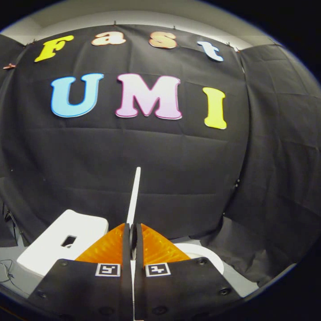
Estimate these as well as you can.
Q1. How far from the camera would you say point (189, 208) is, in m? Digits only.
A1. 0.900

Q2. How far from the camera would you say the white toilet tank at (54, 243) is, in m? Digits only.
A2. 0.250

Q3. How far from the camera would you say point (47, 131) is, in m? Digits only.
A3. 0.626

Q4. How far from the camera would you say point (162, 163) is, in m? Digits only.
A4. 0.799

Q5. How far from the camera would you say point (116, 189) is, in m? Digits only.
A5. 0.768

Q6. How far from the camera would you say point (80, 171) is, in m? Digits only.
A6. 0.710

